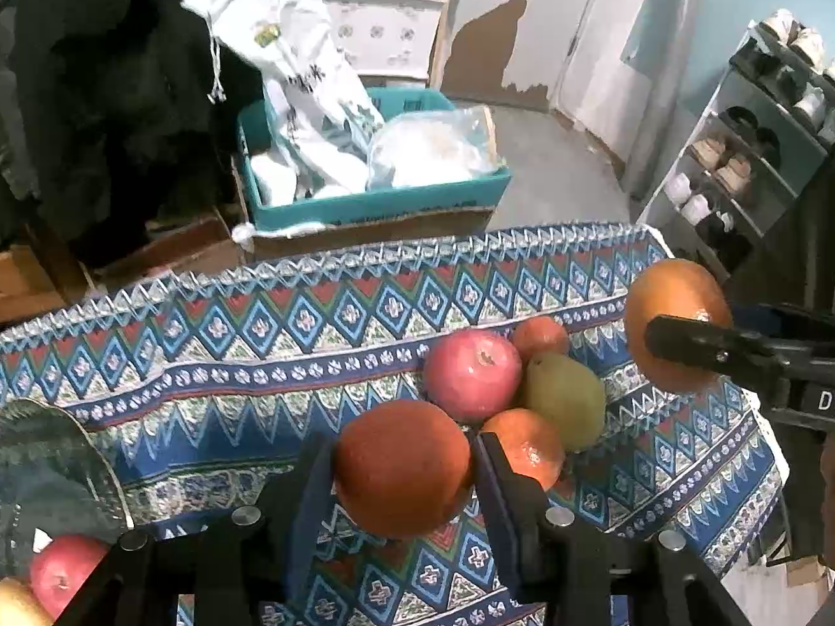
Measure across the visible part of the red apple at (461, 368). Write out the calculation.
True span ≈ 6.7 cm
Edge pixels: (431, 350), (512, 398)
Span in the image = √((512 − 431)² + (398 − 350)²) = 94 px
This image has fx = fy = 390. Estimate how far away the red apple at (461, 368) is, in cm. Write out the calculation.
Depth = focal length × true span / span in the image = 390 × 6.7 / 94 = 27.8 cm
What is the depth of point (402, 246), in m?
0.354
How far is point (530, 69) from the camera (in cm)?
137.2
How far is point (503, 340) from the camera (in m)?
0.274
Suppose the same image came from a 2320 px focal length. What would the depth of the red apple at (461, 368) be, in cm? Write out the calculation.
Depth = focal length × true span / span in the image = 2320 × 6.7 / 94 = 165.4 cm
